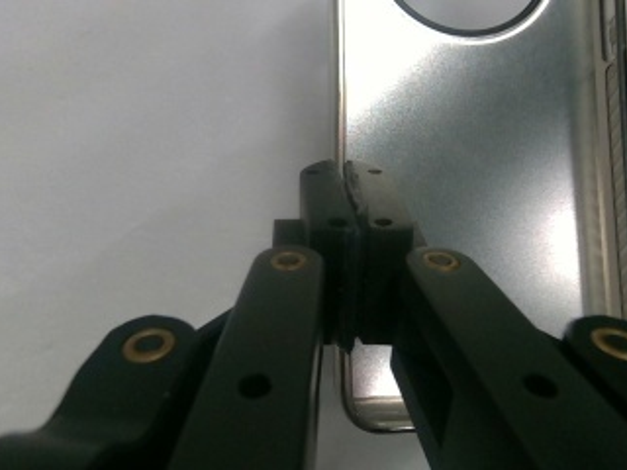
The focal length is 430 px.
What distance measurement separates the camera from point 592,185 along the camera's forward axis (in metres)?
0.16

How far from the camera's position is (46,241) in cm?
12.2

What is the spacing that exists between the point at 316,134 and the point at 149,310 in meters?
0.08

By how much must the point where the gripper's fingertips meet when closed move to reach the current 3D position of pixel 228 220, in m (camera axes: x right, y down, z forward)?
(-0.031, 0.000, 0.026)

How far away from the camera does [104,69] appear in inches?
5.46

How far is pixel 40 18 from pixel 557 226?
0.627 feet

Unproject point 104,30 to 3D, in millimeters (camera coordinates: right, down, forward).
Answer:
(-70, -69, 142)

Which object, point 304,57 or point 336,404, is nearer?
point 336,404

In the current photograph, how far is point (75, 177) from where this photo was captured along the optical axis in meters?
0.13

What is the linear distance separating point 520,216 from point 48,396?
158 mm

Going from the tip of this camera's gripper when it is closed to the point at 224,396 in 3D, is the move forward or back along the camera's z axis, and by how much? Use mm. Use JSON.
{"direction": "back", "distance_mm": 54}

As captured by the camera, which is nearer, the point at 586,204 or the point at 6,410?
the point at 6,410

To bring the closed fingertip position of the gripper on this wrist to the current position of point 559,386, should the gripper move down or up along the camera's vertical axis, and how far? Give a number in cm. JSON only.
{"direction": "down", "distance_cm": 2.4}

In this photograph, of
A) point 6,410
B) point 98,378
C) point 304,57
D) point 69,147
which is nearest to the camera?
point 98,378

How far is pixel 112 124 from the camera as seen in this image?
5.30 inches

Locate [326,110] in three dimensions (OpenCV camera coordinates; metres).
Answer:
(0.004, -0.043, 0.147)

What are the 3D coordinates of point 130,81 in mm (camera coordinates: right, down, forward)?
(-60, -51, 139)

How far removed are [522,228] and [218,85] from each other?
0.385 feet

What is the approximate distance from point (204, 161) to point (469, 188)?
9.2 cm

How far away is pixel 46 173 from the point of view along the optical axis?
0.417 feet

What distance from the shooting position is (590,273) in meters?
0.15

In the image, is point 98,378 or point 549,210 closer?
point 98,378

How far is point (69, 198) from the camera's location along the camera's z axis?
0.13 metres

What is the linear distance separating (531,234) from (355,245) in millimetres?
91

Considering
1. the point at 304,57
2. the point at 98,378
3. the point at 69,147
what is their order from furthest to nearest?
the point at 304,57 → the point at 69,147 → the point at 98,378

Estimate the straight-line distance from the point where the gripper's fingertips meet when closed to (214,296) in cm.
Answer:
4.5

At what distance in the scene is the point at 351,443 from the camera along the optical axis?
11.9 cm
